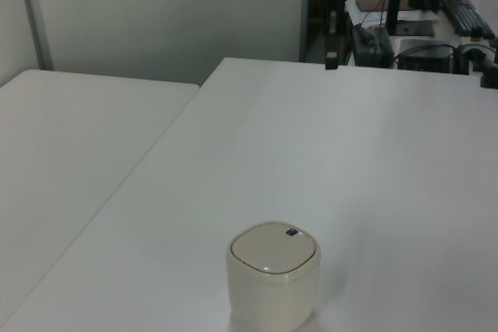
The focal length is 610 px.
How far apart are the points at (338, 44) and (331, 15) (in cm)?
4.9
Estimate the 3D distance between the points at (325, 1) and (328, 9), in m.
0.01
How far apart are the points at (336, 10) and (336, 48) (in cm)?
6.6
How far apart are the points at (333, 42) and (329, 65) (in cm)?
6.4
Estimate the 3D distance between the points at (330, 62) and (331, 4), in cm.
11.1
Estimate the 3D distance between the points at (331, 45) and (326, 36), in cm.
4.0
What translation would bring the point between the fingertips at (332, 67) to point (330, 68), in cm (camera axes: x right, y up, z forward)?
-0.5, -0.3, -0.7
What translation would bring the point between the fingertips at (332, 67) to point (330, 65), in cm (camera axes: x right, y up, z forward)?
-0.8, -0.1, -1.7
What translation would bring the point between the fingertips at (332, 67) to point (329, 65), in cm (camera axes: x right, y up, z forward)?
-0.9, -0.1, -1.7
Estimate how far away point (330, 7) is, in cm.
97.9
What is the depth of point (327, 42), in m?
1.01
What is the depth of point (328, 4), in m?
0.98
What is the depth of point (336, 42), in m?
1.00
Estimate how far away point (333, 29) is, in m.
0.98
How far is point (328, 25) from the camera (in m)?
1.00
